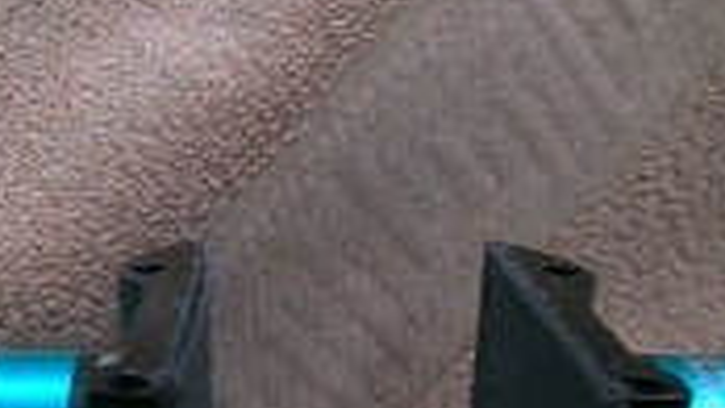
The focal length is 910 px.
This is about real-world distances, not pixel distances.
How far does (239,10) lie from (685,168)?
80mm

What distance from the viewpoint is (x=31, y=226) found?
0.396 feet

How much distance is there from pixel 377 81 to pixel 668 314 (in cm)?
6.0

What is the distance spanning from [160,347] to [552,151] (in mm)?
91

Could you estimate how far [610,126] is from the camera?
6.23 inches

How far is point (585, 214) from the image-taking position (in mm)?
159

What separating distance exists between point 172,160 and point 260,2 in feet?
0.12

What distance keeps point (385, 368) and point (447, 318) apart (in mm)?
14

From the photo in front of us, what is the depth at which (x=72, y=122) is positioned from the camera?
0.432 feet

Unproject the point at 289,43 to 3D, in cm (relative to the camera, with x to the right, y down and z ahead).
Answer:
(-1.2, -2.5, 14.6)

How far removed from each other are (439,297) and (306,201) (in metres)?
0.03

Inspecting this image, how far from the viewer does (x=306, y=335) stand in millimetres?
131

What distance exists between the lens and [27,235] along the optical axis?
0.12m

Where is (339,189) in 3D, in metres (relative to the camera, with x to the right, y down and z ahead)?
(-0.004, -0.002, 0.135)

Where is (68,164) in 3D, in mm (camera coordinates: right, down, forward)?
(-42, -6, 126)

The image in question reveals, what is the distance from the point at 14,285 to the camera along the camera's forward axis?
117 millimetres

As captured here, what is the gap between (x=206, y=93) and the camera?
141 mm

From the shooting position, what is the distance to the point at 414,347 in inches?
5.51
